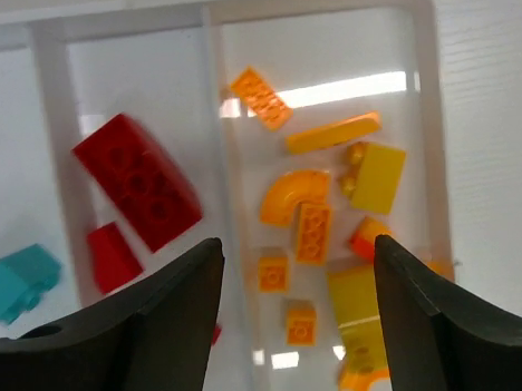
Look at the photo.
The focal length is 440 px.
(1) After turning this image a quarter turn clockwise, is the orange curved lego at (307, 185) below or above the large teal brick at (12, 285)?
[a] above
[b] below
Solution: b
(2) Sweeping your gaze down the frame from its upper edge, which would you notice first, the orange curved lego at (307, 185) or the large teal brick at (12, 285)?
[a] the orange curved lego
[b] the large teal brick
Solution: a
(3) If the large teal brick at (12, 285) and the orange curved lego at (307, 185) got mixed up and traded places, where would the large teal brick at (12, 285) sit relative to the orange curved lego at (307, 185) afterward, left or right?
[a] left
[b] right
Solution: b
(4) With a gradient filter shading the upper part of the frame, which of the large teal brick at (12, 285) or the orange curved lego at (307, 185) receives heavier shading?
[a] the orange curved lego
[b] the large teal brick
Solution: a
